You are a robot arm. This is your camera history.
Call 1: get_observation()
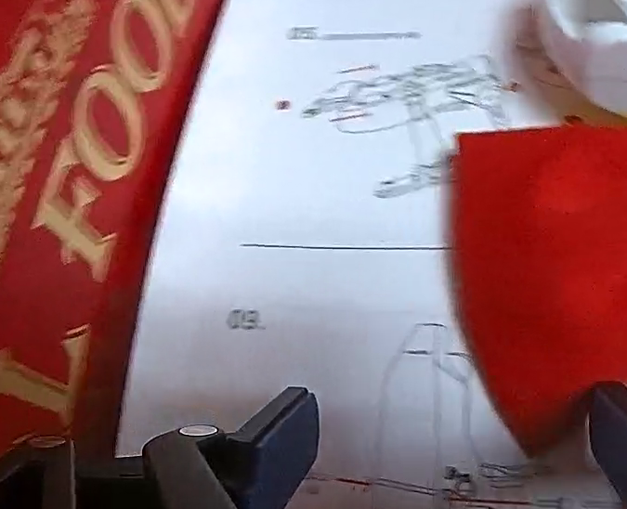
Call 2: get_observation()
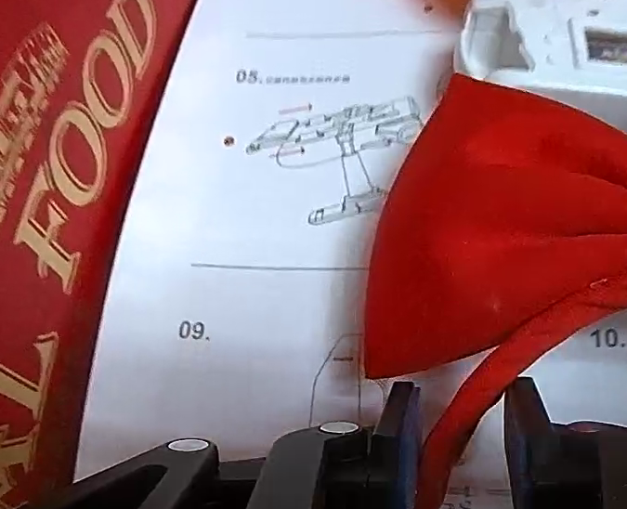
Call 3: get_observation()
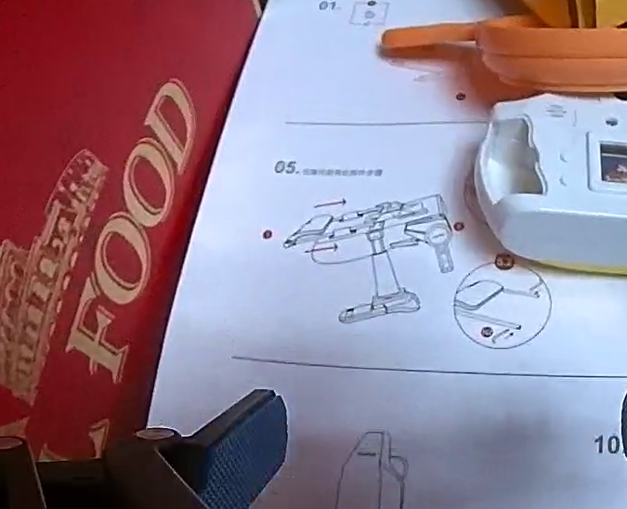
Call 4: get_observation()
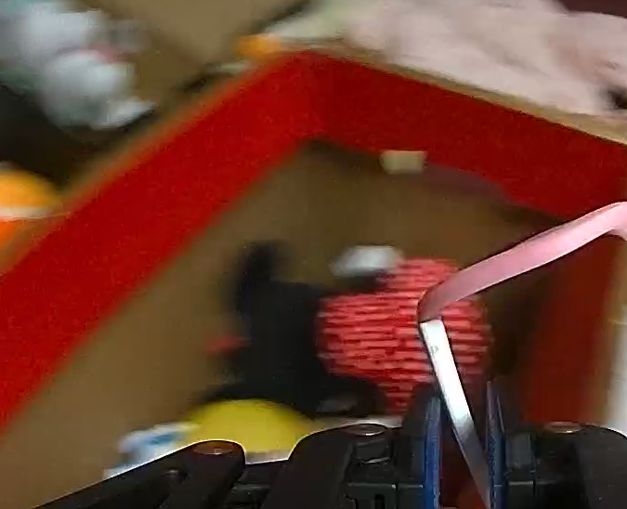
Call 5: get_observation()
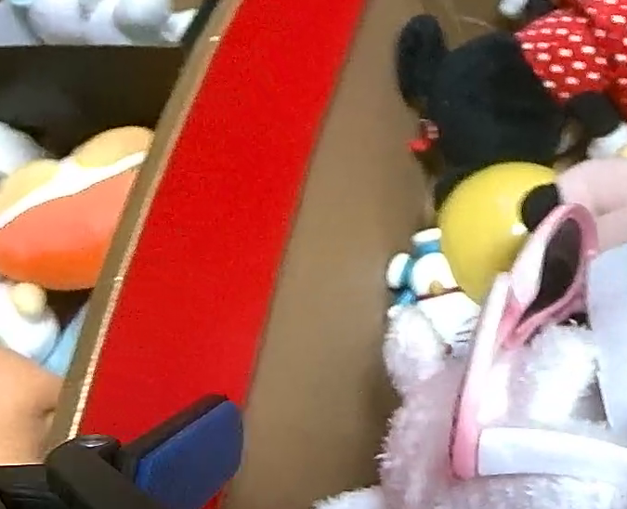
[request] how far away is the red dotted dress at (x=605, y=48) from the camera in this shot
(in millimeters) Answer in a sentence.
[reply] The red dotted dress at (x=605, y=48) has a depth from the camera of 383 millimetres.
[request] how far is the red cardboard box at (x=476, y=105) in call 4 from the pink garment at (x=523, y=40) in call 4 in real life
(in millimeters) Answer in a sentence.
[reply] Going straight from the pink garment at (x=523, y=40) in call 4 to the red cardboard box at (x=476, y=105) in call 4 covers 601 millimetres.
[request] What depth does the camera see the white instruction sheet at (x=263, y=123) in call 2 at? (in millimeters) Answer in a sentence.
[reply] The white instruction sheet at (x=263, y=123) in call 2 has a depth from the camera of 270 millimetres.
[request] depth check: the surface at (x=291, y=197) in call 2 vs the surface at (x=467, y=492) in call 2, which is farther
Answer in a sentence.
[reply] Seen from the camera, of the surface at (x=291, y=197) in call 2 and the surface at (x=467, y=492) in call 2 the further one is the surface at (x=291, y=197) in call 2.
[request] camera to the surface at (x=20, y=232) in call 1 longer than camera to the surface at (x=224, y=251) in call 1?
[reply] No
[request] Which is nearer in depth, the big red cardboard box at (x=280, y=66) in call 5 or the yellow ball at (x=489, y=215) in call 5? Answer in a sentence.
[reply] For the big red cardboard box at (x=280, y=66) in call 5 versus the yellow ball at (x=489, y=215) in call 5, closer to the camera is the big red cardboard box.
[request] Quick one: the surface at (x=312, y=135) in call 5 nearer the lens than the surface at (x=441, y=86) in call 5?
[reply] Yes
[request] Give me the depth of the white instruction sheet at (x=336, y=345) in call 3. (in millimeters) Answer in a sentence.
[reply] The white instruction sheet at (x=336, y=345) in call 3 sits 259 millimetres from the camera.
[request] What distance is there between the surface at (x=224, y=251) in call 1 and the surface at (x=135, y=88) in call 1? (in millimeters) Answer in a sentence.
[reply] From the surface at (x=224, y=251) in call 1 to the surface at (x=135, y=88) in call 1 it is 60 millimetres.
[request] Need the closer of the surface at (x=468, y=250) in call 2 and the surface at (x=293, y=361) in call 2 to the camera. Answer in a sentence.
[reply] Weighing the surface at (x=468, y=250) in call 2 against the surface at (x=293, y=361) in call 2 for camera distance, the nearer is the surface at (x=468, y=250) in call 2.
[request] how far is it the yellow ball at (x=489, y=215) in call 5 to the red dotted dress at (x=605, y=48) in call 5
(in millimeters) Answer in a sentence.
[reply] The Euclidean distance from the yellow ball at (x=489, y=215) in call 5 to the red dotted dress at (x=605, y=48) in call 5 measures 130 millimetres.
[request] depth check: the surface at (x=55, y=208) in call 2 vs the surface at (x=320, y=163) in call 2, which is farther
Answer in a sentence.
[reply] Between the surface at (x=55, y=208) in call 2 and the surface at (x=320, y=163) in call 2, the more distant from the lens is the surface at (x=320, y=163) in call 2.
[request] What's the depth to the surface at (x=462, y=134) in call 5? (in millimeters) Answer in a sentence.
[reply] The distance from the camera to the surface at (x=462, y=134) in call 5 is 441 millimetres.
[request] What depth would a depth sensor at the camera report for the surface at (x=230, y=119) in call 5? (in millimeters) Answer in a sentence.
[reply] By my estimate, the surface at (x=230, y=119) in call 5 is 281 millimetres from the camera.
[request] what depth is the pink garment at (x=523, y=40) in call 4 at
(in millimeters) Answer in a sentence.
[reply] The pink garment at (x=523, y=40) in call 4 has a depth from the camera of 964 millimetres.
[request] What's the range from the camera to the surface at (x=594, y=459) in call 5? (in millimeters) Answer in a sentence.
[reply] The camera is separated from the surface at (x=594, y=459) in call 5 by 159 millimetres.
